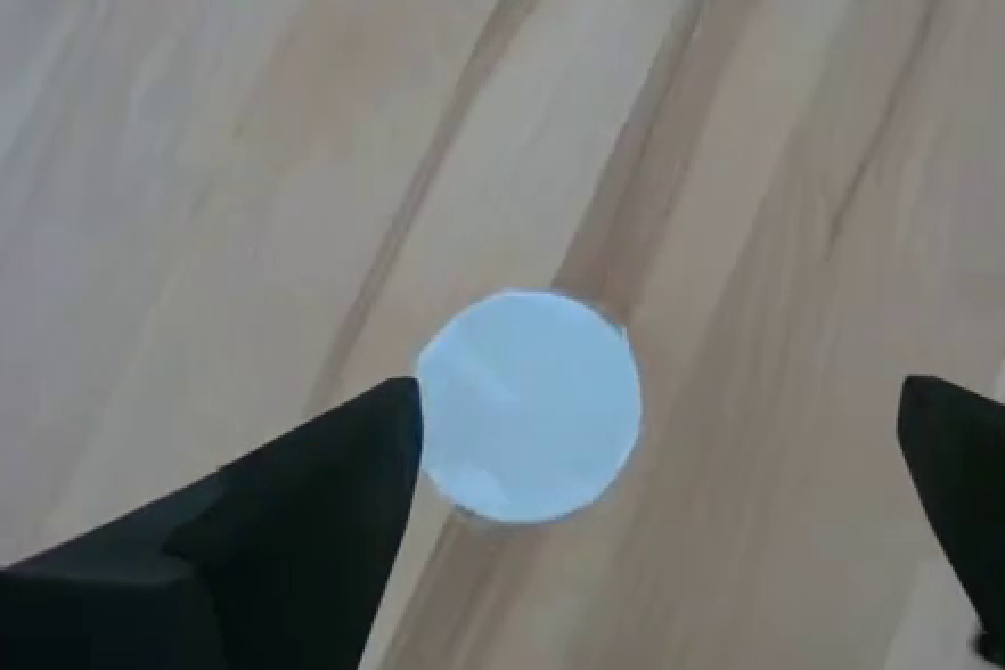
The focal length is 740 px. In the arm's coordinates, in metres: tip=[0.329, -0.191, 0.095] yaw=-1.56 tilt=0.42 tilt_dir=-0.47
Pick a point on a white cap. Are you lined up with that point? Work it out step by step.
White cap: at (527, 409)
Spot straight below the gripper: (613, 386)
Gap right in the image: about -0.017 m
Gap up in the image: about -0.004 m
Image right, in the arm's axes = (cos(yaw), sin(yaw)) = (cos(-1.56), sin(-1.56)) = (0.011, -1.000)
Image up, in the arm's axes = (-sin(yaw), cos(yaw)) = (1.000, 0.011)
Move = gap right * image right + gap up * image up = -0.017 * (0.011, -1.000) + (-0.004) * (1.000, 0.011) = (-0.004, 0.017) m
New position = tip + move = (0.329, -0.191) + (-0.004, 0.017) = (0.325, -0.174) m
Length of the move = sqrt((-0.004)^2 + 0.017^2) = 0.017 m
Lined up (within 0.02 m)? 0.017 < 0.02, so yes
